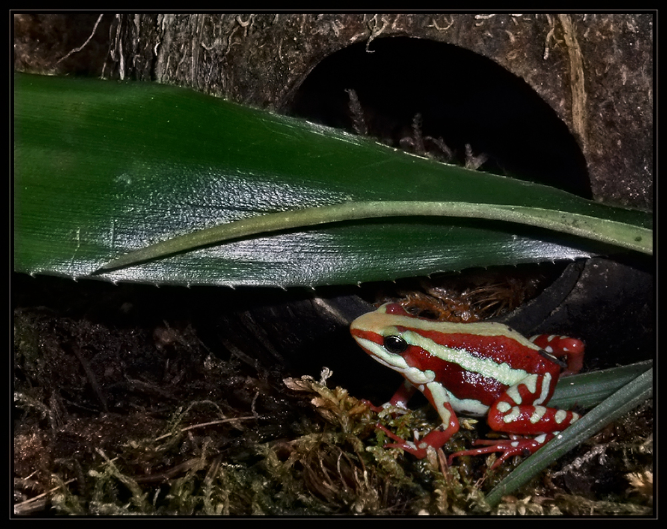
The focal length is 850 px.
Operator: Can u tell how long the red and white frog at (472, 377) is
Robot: 0.023 m
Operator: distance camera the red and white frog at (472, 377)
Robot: 0.083 m
